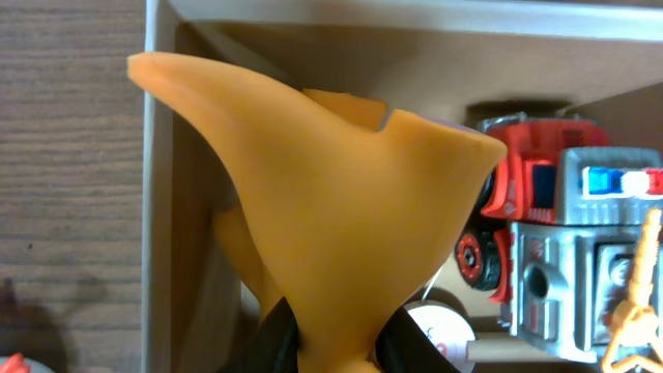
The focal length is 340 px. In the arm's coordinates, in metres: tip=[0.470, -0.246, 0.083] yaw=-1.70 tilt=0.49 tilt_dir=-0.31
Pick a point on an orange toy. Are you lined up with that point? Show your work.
Orange toy: at (357, 196)
Spot straight below the gripper: (331, 305)
Gap right in the picture ≈ 0.003 m
Gap up in the picture ≈ 0.032 m
Picture right, in the arm's axes = (cos(yaw), sin(yaw)) = (cos(-1.70), sin(-1.70)) = (-0.129, -0.992)
Picture up, in the arm's axes = (-sin(yaw), cos(yaw)) = (0.992, -0.129)
Move = gap right × picture right + gap up × picture up = 0.003 × (-0.129, -0.992) + 0.032 × (0.992, -0.129) = (0.031, -0.007) m
Goal = tip + move = (0.470, -0.246) + (0.031, -0.007) = (0.501, -0.253) m
Length of the move = √(0.031² + (-0.007)²) = 0.032 m
Lined up (within 0.02 m)? 0.032 ≥ 0.02, so no
